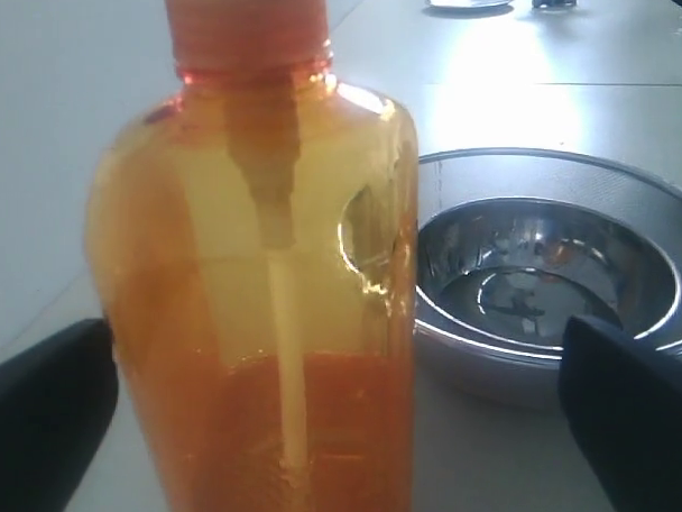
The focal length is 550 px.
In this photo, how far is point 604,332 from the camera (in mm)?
95

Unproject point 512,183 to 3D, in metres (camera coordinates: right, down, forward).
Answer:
(0.121, -0.051, 0.388)

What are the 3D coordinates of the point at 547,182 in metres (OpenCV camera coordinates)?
(0.143, -0.051, 0.381)

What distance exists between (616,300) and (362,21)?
978 millimetres

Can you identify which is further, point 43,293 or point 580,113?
point 580,113

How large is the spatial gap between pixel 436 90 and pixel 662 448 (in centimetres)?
72.8

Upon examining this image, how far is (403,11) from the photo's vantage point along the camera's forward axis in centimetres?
118.6

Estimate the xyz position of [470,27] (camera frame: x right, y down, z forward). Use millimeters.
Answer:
(243, -428, 1021)

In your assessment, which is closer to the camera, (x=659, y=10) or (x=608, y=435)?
(x=608, y=435)

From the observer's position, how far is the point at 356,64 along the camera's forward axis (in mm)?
886

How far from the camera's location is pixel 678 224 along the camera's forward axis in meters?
0.314

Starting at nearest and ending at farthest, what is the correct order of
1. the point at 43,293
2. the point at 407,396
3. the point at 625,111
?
the point at 407,396
the point at 43,293
the point at 625,111

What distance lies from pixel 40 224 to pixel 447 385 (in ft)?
0.993

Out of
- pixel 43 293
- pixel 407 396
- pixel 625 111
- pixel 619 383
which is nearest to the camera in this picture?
pixel 619 383

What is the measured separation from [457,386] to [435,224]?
3.74 inches

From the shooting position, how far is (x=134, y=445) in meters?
0.315

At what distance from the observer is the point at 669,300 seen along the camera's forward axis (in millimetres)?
271

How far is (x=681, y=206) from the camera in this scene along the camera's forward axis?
32.3 centimetres

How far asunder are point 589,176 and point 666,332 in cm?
15.4

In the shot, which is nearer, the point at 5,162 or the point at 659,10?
the point at 5,162

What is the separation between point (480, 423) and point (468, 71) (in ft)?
2.103

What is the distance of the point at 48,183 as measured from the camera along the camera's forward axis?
402 mm

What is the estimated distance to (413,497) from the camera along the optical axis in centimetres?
27.2
